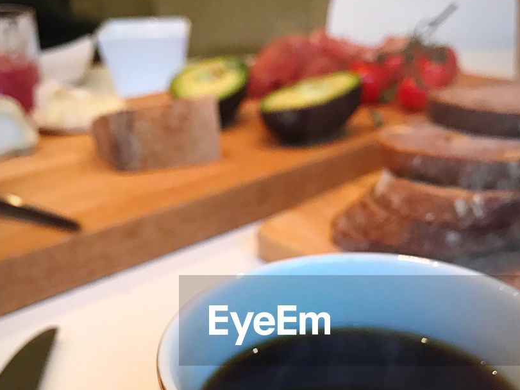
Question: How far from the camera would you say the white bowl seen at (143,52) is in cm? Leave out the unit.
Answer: 100.6

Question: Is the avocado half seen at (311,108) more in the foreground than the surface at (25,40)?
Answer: Yes

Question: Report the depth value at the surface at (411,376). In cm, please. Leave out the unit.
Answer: 49.0

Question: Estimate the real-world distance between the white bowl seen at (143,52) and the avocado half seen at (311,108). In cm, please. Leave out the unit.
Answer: 31.2

